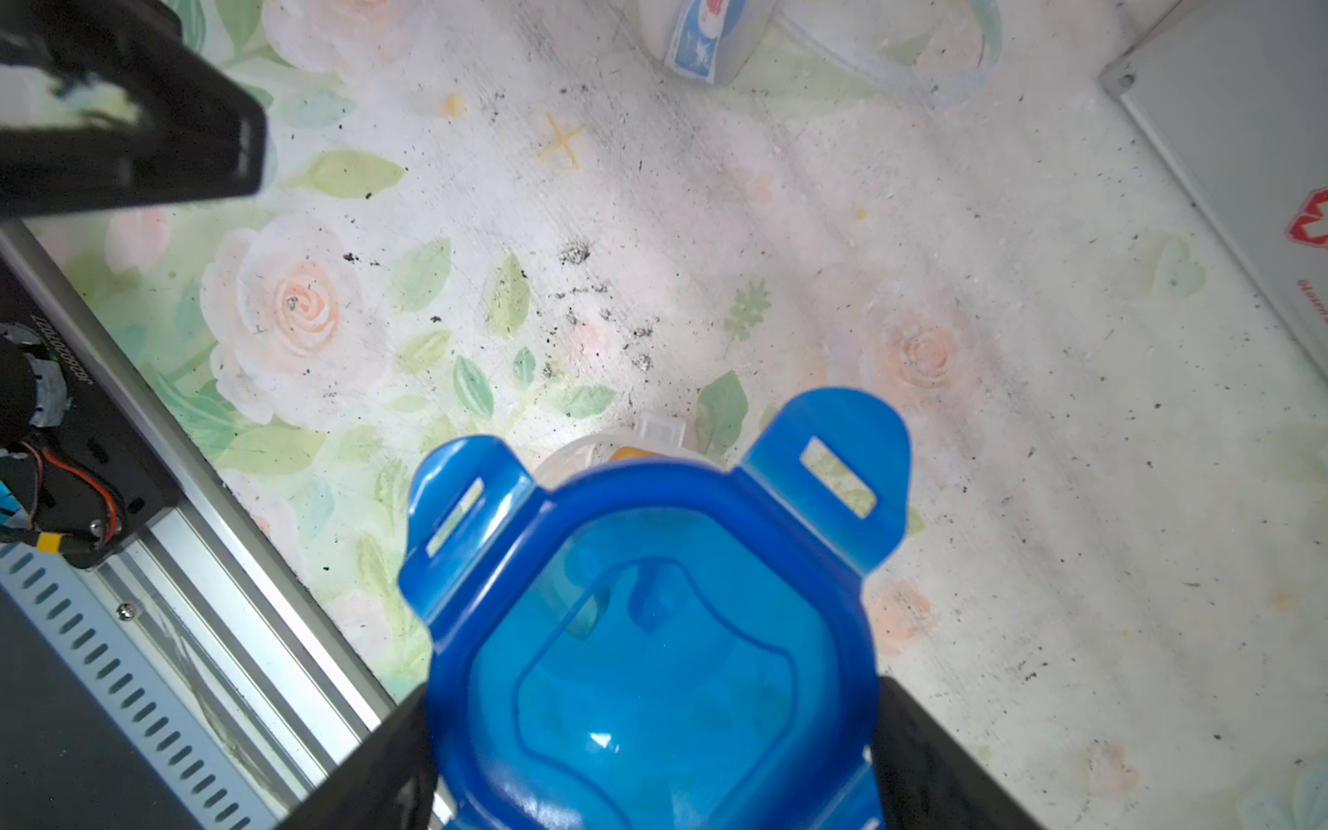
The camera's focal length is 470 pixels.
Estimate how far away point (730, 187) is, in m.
0.27
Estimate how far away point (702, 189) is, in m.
0.27
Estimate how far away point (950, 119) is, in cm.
27.4
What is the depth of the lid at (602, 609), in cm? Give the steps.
Actual span: about 8.1 cm
Edges: (414, 609), (863, 609)
Apparent span = 863 - 414 = 449 px
Distance from the camera = focal length * actual span / apparent span = 470 * 8.1 / 449 = 8.5 cm
